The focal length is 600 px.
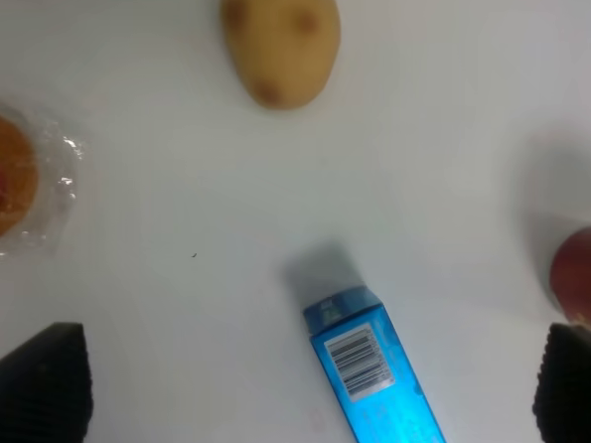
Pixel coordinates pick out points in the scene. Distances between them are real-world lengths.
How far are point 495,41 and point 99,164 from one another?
250 millimetres

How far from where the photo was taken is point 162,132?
1.179ft

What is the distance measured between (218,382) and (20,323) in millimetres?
122

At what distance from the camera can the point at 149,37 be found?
14.01 inches

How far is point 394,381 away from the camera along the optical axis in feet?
1.029

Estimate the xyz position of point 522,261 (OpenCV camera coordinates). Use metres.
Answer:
(0.142, 0.025, 0.374)

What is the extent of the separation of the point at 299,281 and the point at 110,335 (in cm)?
11.8

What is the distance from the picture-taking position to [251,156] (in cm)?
36.4

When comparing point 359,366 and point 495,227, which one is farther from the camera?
point 495,227

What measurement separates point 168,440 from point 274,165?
0.179m

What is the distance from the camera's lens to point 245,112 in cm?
36.3

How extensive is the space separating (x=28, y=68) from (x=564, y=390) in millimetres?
339

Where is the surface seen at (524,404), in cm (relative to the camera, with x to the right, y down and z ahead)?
(14.3, 11.4, 37.7)

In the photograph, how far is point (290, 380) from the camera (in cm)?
37.0

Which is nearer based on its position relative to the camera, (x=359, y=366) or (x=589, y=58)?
(x=359, y=366)

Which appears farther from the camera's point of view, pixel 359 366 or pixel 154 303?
pixel 154 303

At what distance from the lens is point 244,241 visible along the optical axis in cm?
36.6

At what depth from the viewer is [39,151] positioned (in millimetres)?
336

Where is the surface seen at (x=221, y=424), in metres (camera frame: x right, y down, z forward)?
(-0.045, 0.124, 0.369)

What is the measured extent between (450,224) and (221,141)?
0.150 metres

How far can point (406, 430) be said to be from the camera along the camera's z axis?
31.5 cm
